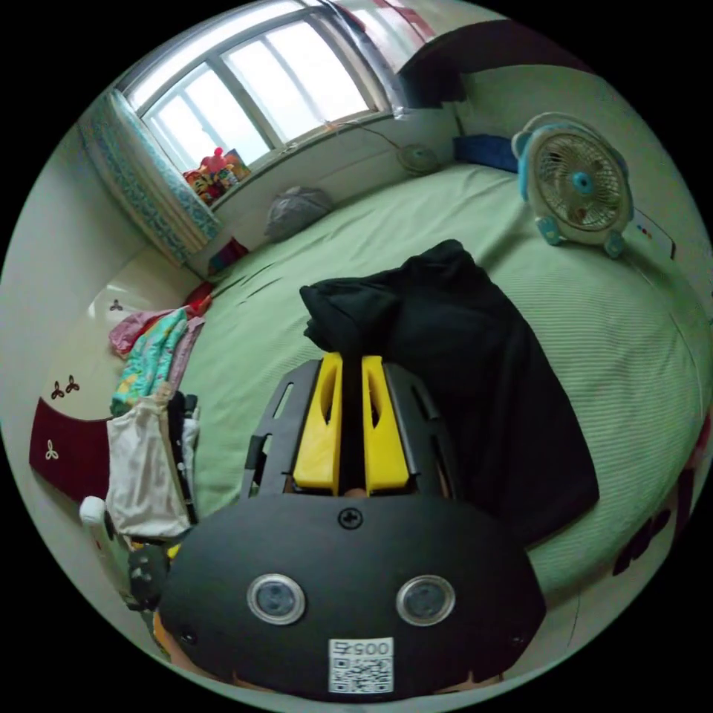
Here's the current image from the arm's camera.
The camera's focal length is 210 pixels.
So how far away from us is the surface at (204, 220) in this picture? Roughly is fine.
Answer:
about 95 cm
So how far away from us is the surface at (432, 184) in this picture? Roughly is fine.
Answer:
about 71 cm
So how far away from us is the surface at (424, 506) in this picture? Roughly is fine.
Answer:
about 5 cm
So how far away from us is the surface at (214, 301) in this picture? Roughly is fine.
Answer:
about 98 cm
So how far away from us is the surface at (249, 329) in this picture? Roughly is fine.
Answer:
about 57 cm
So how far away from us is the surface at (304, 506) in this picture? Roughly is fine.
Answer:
about 5 cm
